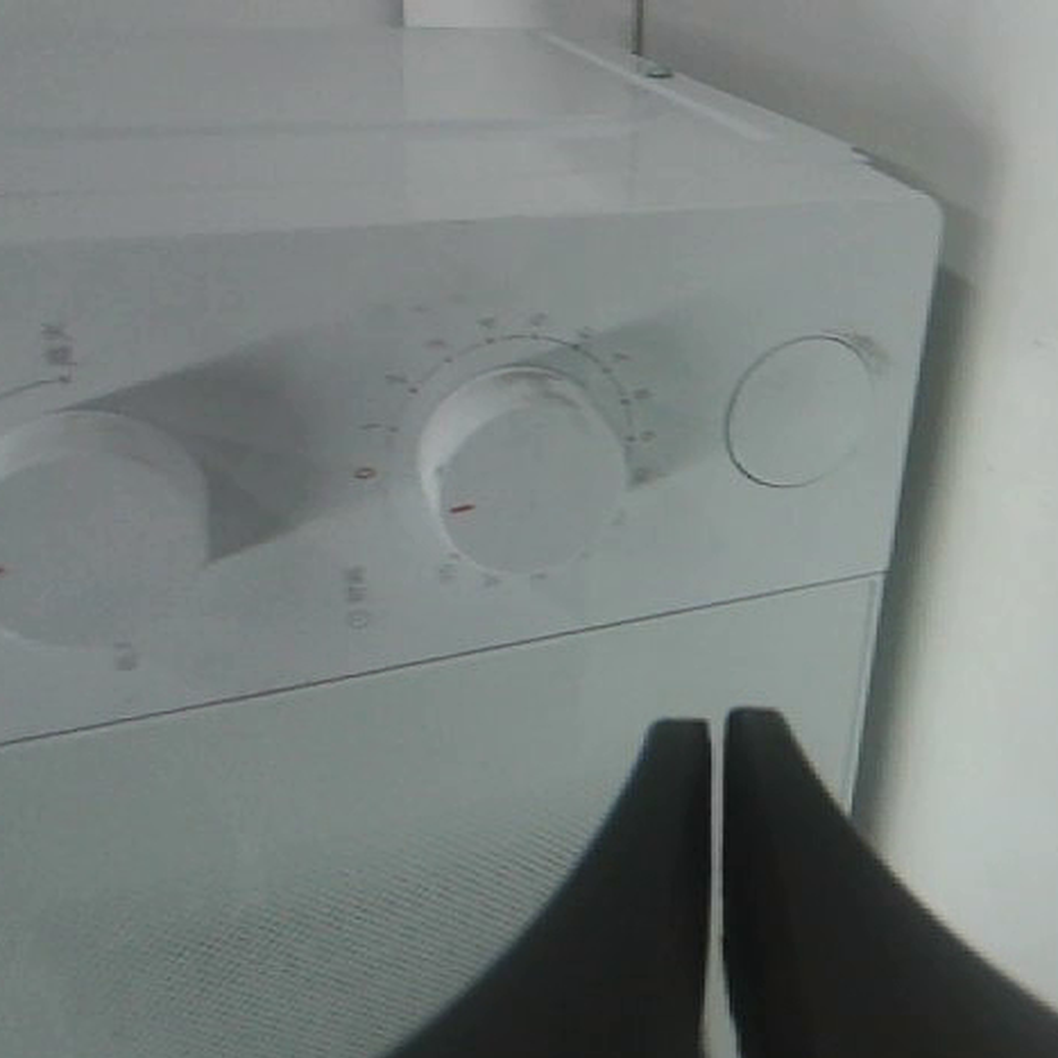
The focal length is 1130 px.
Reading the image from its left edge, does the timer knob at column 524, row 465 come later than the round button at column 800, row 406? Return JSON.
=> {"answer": "no"}
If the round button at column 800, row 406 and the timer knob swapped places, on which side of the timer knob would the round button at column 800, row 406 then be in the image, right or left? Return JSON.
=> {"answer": "left"}
